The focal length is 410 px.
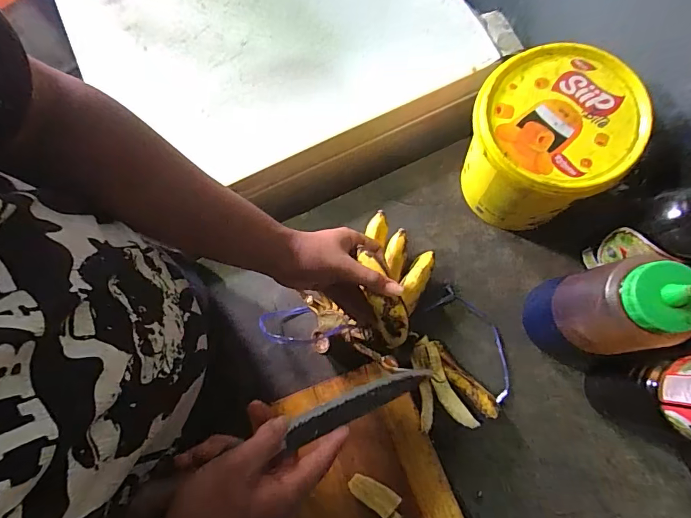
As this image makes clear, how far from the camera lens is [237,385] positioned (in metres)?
0.513

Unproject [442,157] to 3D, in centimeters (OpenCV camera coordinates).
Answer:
(13.9, -14.7, 59.7)

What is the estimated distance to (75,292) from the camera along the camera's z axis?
0.806ft

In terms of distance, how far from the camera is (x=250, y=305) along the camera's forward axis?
56.6 cm

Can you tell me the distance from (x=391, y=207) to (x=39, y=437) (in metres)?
0.474

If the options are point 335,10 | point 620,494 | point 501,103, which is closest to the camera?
point 501,103

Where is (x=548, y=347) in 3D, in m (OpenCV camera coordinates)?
(0.254, 0.110, 0.518)

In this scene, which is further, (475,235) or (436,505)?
(475,235)

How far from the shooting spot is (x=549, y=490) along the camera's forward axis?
19.35 inches

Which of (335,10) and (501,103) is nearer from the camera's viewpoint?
(501,103)

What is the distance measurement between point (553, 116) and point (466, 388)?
321 mm

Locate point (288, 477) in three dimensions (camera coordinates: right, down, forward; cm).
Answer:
(-4.1, 15.7, 29.8)

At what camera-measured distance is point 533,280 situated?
549 mm

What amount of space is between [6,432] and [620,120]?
0.538 meters

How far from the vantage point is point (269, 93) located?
1.905ft

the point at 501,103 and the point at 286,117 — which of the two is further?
the point at 286,117

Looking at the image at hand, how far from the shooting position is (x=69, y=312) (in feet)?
0.794

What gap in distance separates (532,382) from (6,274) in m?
0.531

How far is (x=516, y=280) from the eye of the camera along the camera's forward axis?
55.1cm

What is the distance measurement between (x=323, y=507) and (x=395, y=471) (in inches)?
3.64

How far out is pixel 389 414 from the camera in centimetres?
49.3

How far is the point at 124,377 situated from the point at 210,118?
0.430 metres

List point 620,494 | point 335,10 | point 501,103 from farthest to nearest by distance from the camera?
point 335,10, point 620,494, point 501,103
